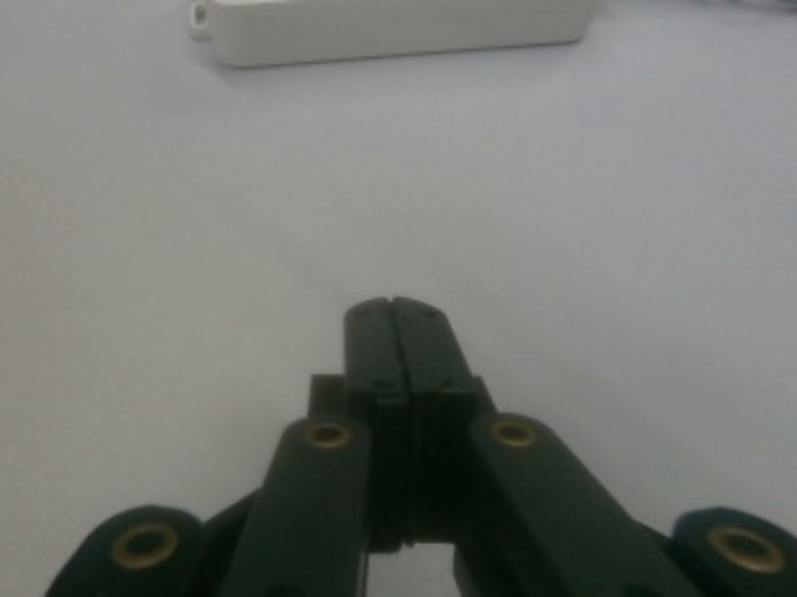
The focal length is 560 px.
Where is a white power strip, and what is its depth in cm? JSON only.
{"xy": [262, 32], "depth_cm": 21.7}
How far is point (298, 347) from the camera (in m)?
0.164
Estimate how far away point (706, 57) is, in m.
0.247
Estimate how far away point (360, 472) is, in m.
0.065
